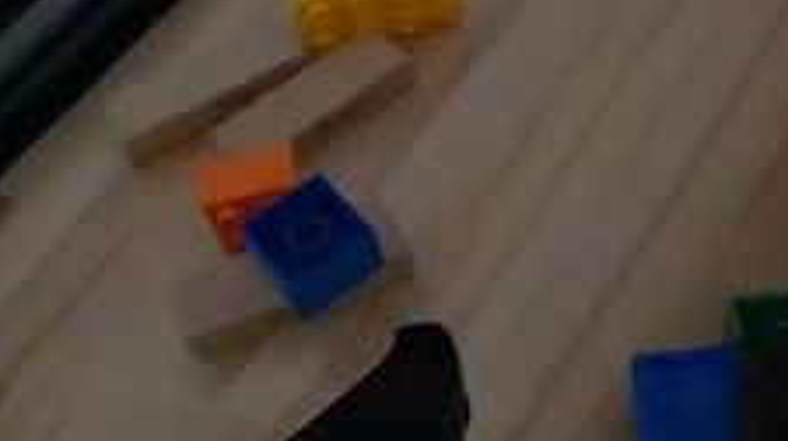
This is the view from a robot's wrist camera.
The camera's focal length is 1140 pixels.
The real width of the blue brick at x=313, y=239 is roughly 32 mm.
